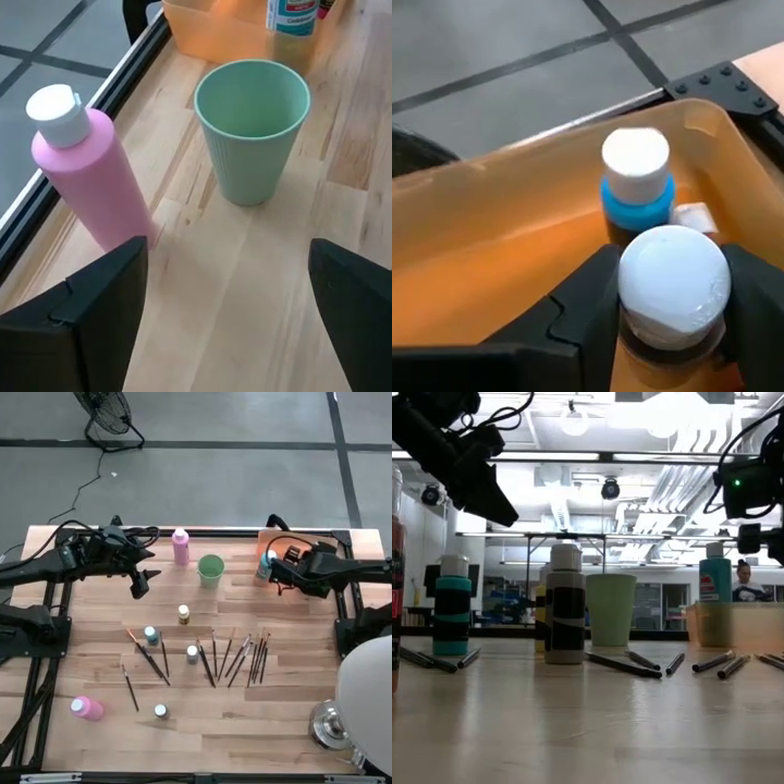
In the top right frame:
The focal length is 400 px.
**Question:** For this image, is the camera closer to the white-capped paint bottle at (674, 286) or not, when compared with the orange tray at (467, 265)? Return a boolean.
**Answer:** true

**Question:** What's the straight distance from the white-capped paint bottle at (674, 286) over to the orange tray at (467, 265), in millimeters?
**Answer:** 195

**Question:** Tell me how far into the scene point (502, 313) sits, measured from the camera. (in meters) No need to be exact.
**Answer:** 0.24

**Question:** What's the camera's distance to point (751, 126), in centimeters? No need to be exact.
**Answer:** 28

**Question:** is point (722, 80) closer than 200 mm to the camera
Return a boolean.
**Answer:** false

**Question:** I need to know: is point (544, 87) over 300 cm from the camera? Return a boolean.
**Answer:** false

